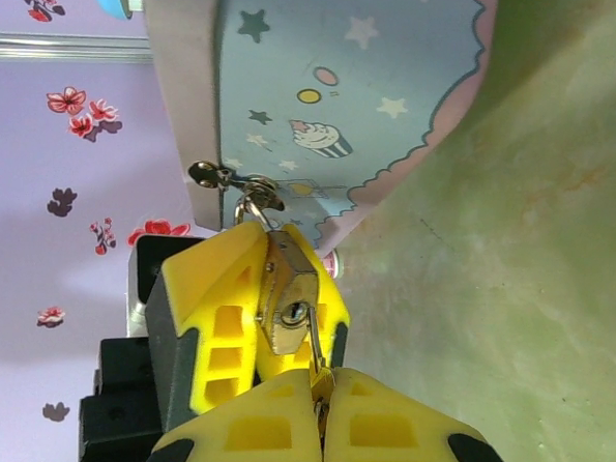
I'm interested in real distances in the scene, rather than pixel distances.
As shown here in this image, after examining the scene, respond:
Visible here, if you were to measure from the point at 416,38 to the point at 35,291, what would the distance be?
2.715ft

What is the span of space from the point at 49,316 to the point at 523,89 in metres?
0.817

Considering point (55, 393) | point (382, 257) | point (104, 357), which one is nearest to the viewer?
point (104, 357)

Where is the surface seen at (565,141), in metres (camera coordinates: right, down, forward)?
(0.077, -0.027, 0.119)

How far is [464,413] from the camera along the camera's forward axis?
0.182 meters

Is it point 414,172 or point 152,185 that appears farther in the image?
point 152,185

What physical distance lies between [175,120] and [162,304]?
5.9 centimetres

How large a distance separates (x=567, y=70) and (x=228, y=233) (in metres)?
0.114

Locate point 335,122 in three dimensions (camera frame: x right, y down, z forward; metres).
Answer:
(0.008, -0.031, 0.114)

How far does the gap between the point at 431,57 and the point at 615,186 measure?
61 millimetres

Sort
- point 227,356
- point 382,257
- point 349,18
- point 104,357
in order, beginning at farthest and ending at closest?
point 382,257 → point 104,357 → point 227,356 → point 349,18

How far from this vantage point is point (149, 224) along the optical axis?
77.5cm

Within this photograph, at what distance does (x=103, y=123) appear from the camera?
2.590 ft

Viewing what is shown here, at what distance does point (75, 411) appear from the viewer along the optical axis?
70.0 centimetres

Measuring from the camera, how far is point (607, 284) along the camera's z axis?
10.9 centimetres

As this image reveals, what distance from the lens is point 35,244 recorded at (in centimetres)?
73.4

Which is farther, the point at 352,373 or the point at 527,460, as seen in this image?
the point at 527,460

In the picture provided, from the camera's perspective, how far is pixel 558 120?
0.121 m

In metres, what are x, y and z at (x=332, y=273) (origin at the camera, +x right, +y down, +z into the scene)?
(0.023, 0.040, 0.373)

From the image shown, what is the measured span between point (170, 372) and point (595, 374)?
124mm

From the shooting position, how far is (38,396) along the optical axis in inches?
27.33

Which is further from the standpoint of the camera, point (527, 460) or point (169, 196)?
point (169, 196)

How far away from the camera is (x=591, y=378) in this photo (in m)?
0.115
